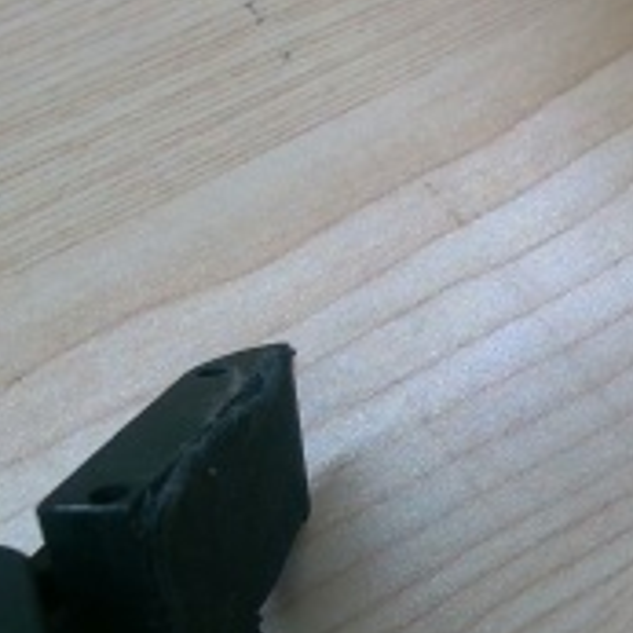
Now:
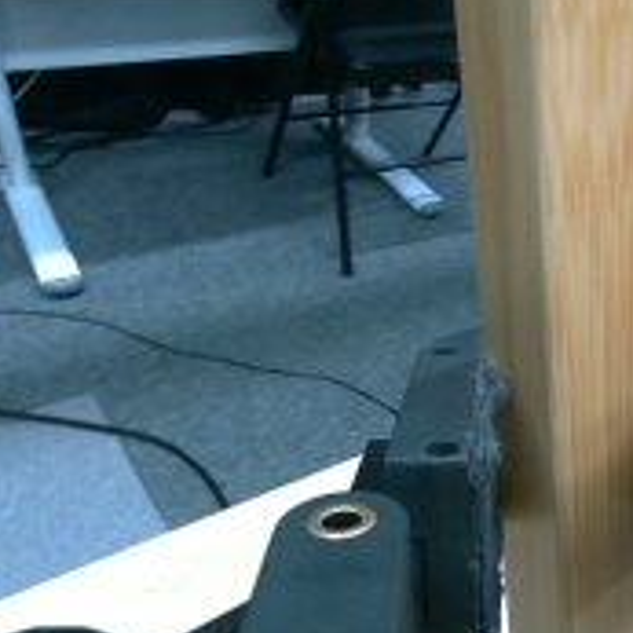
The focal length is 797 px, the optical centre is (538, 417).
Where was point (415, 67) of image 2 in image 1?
out of view
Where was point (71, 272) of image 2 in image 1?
out of view
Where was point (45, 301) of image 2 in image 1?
out of view
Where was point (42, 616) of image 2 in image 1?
out of view
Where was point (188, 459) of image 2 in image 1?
out of view
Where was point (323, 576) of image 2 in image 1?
on the gripper
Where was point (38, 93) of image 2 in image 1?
out of view
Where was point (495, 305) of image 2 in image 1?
moved
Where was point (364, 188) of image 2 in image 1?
out of view
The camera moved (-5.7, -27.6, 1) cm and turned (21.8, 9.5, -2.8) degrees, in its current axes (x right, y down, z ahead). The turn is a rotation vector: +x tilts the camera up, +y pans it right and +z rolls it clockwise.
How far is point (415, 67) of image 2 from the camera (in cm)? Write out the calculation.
In image 1: out of view, so can't triangulate
Depth ≈ 143.2 cm
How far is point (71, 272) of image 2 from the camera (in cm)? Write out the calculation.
In image 1: out of view, so can't triangulate
Depth ≈ 141.2 cm
